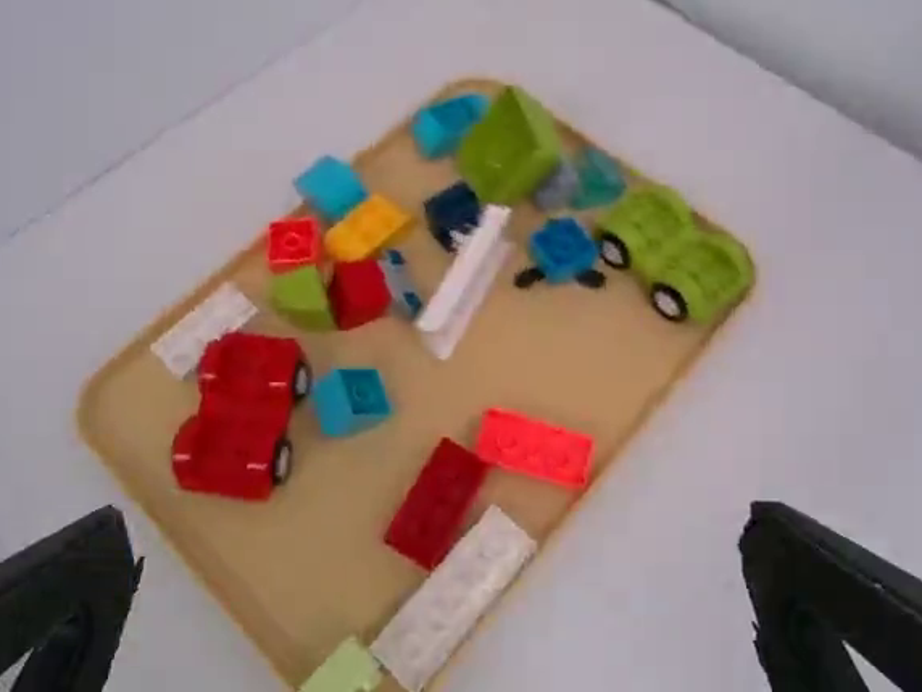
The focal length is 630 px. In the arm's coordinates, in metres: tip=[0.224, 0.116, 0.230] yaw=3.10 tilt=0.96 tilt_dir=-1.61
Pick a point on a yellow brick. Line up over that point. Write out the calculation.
Yellow brick: pixel (376, 223)
Going straight down, the gripper lands at: (439, 620)
Offset right in the image ≈ -0.042 m
Offset up in the image ≈ 0.236 m
Image right, in the arm's axes = (cos(yaw), sin(yaw)) = (cos(3.10), sin(3.10)) = (-0.999, 0.042)
Image up, in the arm's axes = (-sin(yaw), cos(yaw)) = (-0.042, -0.999)
Move = offset right · image right + offset up · image up = -0.042 · (-0.999, 0.042) + 0.236 · (-0.042, -0.999) = (0.032, -0.238) m
New position = tip + move = (0.224, 0.116) + (0.032, -0.238) = (0.256, -0.122) m
Distance to move = √(0.032² + (-0.238)²) = 0.240 m
Lined up to begin with (within 0.02 m)? 0.240 ≥ 0.02, so no
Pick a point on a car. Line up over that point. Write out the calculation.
Car: pixel (705, 273)
Going straight down, the gripper lands at: (439, 620)
Offset right in the image ≈ 0.168 m
Offset up in the image ≈ 0.196 m
Image right, in the arm's axes = (cos(yaw), sin(yaw)) = (cos(3.10), sin(3.10)) = (-0.999, 0.042)
Image up, in the arm's axes = (-sin(yaw), cos(yaw)) = (-0.042, -0.999)
Move = offset right · image right + offset up · image up = 0.168 · (-0.999, 0.042) + 0.196 · (-0.042, -0.999) = (-0.176, -0.189) m
New position = tip + move = (0.224, 0.116) + (-0.176, -0.189) = (0.048, -0.073) m
Distance to move = √((-0.176)² + (-0.189)²) = 0.258 m
Lined up to begin with (within 0.02 m)? 0.258 ≥ 0.02, so no
